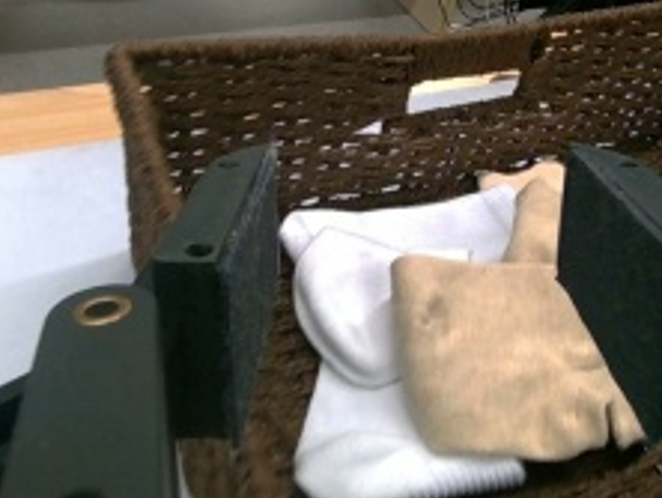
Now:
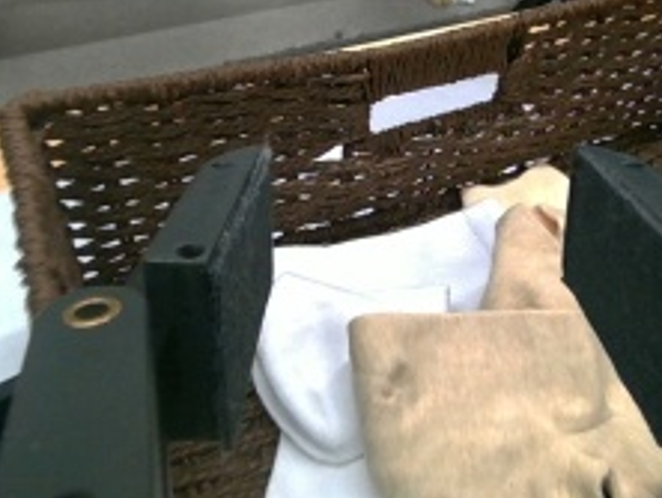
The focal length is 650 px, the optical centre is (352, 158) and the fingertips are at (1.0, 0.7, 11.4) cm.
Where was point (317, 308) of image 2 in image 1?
[358, 257]
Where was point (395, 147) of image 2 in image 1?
[426, 128]
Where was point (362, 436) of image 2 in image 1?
[398, 361]
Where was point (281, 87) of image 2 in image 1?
[339, 61]
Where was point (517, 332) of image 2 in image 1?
[535, 283]
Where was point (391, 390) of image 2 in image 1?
[428, 319]
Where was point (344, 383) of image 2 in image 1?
[381, 318]
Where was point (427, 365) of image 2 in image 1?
[458, 303]
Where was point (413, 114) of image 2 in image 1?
[444, 101]
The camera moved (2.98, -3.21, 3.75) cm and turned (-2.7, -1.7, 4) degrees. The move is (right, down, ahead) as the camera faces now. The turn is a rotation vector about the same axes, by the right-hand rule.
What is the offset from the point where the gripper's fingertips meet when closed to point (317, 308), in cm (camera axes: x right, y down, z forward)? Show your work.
Match in image 1: (358, 257)
Lens distortion: small
Without the rotation = (358, 257) rotated by (2.7, 1.7, -4) degrees = (383, 225)
Disparity in y = 225 - 308 = -83 px
Pixels from centre = 225 - 158 = 67 px
Depth = (focal length * move down - pixels from centre * move ahead) / disparity = (650 * (-3.21) - 67 * 3.75) / (-83) = (-2086.5 - 251.25) / (-83) = -2337.75 / (-83) = 28.2 cm
Right of the camera = (x - centre x) * depth / focal length = (317 - 352) * 28.2 / 650 = -1.5 cm
Down from the camera = (y - centre y) * depth / focal length = (308 - 158) * 28.2 / 650 = 6.5 cm
Offset = (right, down, depth) - fingertips = (-1.5, 6.5, 28.2) - (1.0, 0.7, 11.4) = (-2.5, 5.8, 16.8) cm
Between the fingers? no
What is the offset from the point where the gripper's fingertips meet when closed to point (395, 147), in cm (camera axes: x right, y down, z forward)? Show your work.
Match in image 1: (426, 128)
Lens distortion: small
Without the rotation = (426, 128) rotated by (2.7, 1.7, -4) degrees = (443, 91)
Disparity in y = 91 - 147 = -56 px
Pixels from centre = 91 - 158 = -67 px
Depth = (focal length * move down - pixels from centre * move ahead) / disparity = (650 * (-3.21) - (-67) * 3.75) / (-56) = (-2086.5 - (-251.25)) / (-56) = -1835.25 / (-56) = 32.8 cm
Right of the camera = (x - centre x) * depth / focal length = (395 - 352) * 32.8 / 650 = 2.2 cm
Down from the camera = (y - centre y) * depth / focal length = (147 - 158) * 32.8 / 650 = -0.6 cm
Offset = (right, down, depth) - fingertips = (2.2, -0.6, 32.8) - (1.0, 0.7, 11.4) = (1.2, -1.3, 21.4) cm
Between the fingers? no
